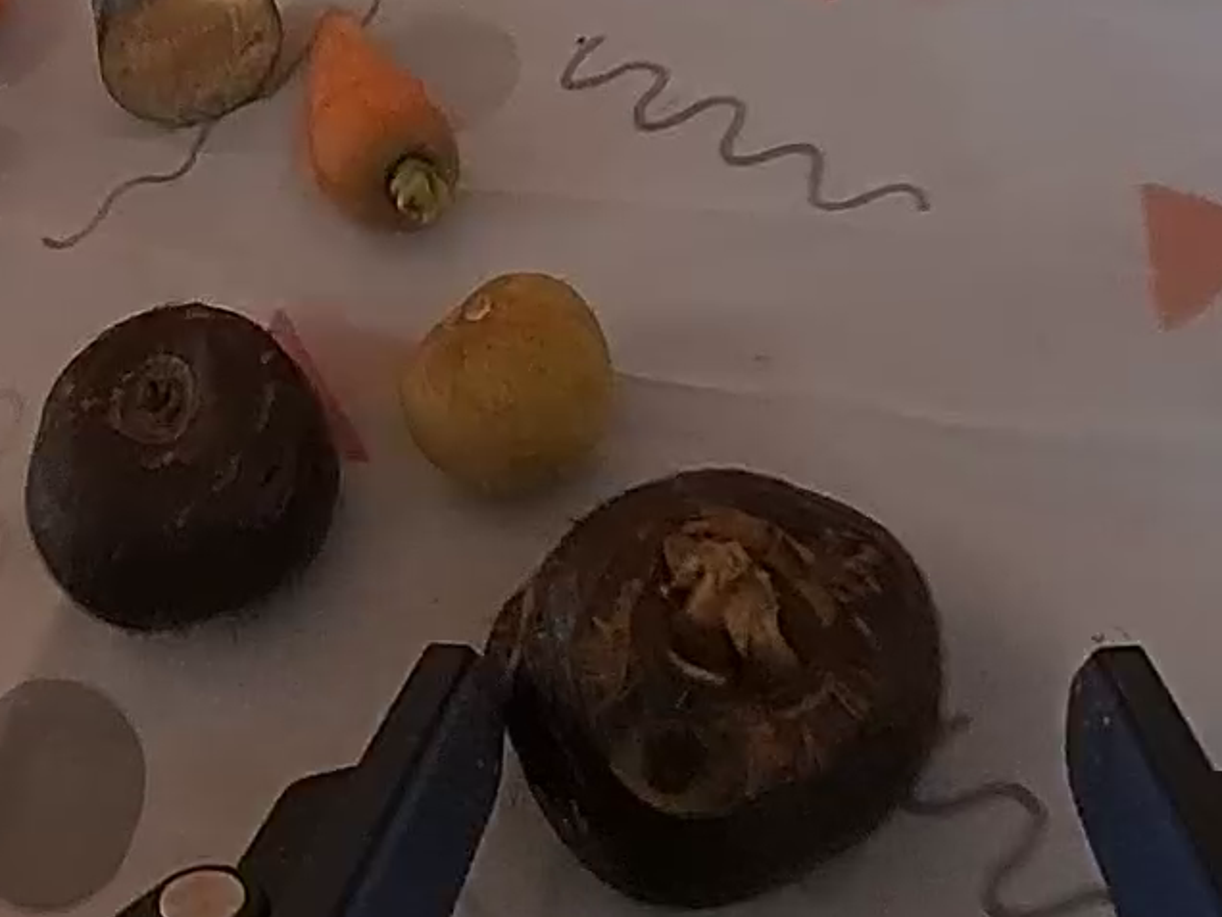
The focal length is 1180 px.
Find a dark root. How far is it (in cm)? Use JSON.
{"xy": [731, 677], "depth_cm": 11.0}
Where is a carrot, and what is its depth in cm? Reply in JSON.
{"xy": [369, 120], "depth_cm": 16.2}
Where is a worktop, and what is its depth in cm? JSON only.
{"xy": [1192, 12], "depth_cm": 19.9}
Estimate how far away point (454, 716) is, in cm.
10.3
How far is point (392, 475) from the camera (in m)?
0.15
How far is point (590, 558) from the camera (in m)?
0.12
